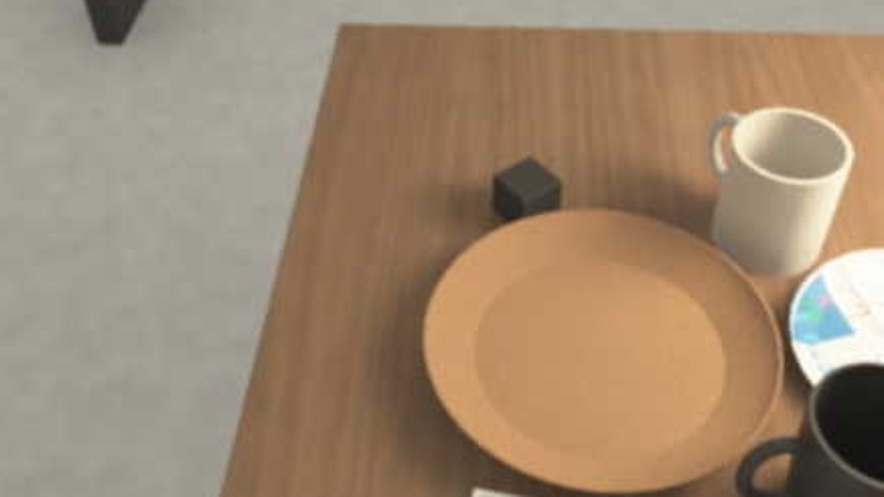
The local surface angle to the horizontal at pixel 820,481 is 88 degrees.
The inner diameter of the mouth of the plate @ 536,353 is 23.8 centimeters.
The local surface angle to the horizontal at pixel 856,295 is 1 degree.
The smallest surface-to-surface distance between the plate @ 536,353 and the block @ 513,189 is 0.5 centimeters.
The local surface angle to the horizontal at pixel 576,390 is 0 degrees.
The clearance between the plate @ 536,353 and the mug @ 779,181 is 2.0 centimeters.
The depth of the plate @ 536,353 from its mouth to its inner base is 2.0 centimeters.
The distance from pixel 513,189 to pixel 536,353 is 13.6 centimeters.
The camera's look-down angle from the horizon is 46 degrees.
